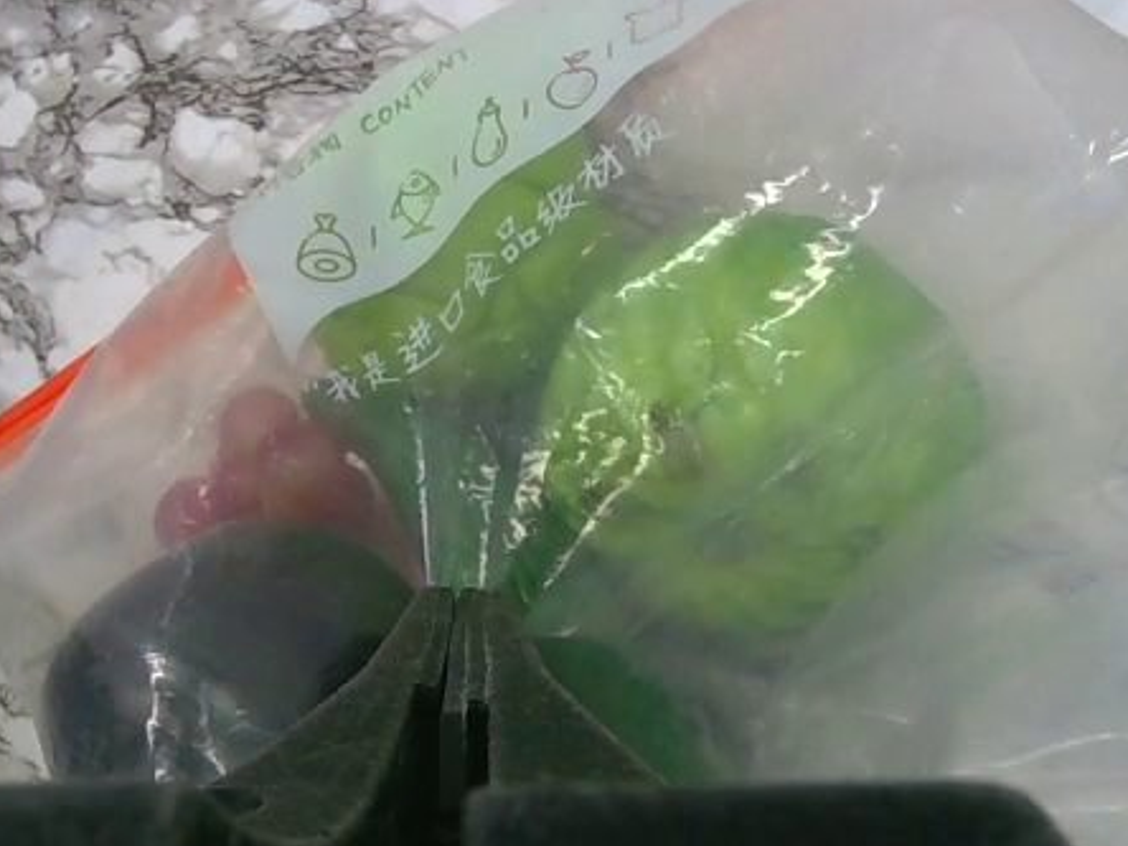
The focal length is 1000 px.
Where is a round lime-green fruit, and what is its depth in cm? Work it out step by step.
Location: (763, 402)
Endpoints: (608, 558), (893, 268)
Span in the image = √((893 - 608)² + (558 - 268)²) = 407 px
Physical span ≈ 6.9 cm
Depth = focal length × physical span / span in the image = 1000 × 6.9 / 407 = 17.0 cm
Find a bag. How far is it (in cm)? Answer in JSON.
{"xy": [786, 308], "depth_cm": 16.9}
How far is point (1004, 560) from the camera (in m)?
0.187
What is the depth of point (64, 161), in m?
0.312
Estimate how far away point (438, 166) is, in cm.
17.6
